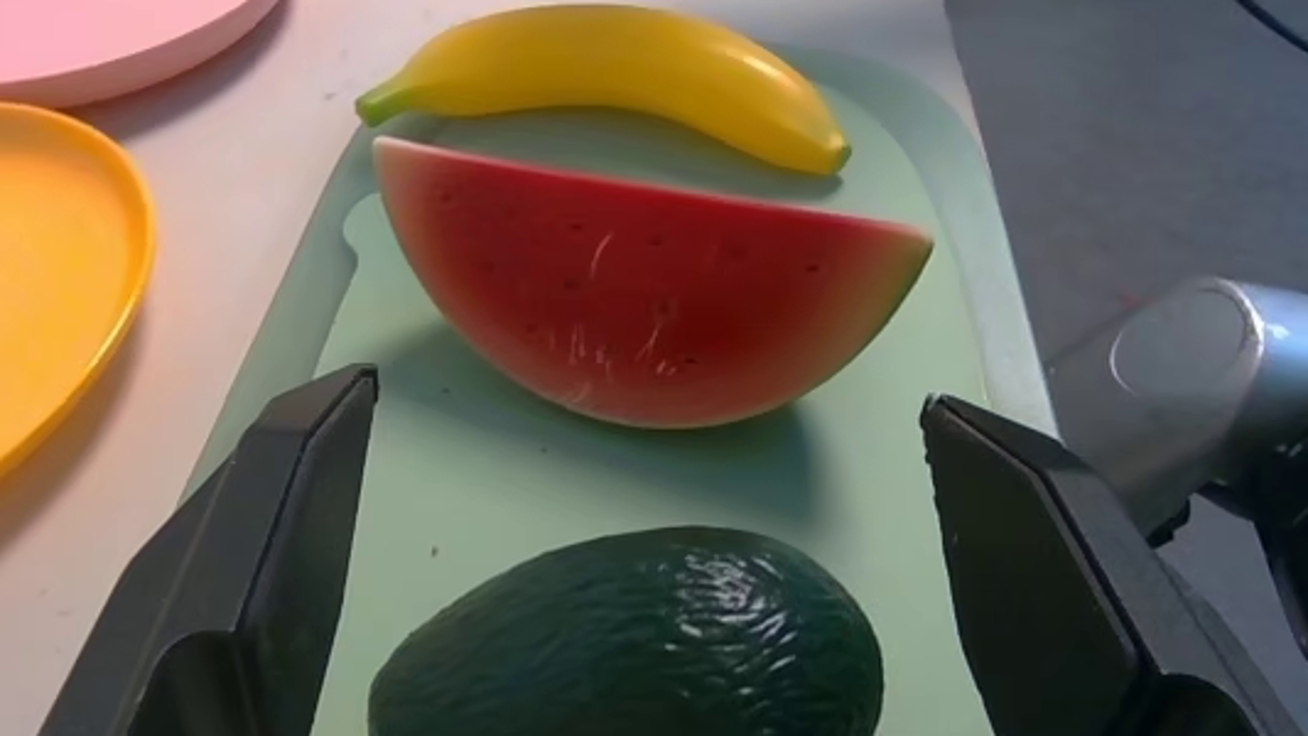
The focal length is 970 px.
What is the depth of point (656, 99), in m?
0.339
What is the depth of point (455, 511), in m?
0.249
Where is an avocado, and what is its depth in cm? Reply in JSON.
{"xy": [631, 668], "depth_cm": 15.2}
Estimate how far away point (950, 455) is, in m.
0.118
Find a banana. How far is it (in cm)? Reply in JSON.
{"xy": [607, 67], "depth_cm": 33.8}
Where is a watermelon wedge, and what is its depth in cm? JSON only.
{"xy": [649, 280], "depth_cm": 21.9}
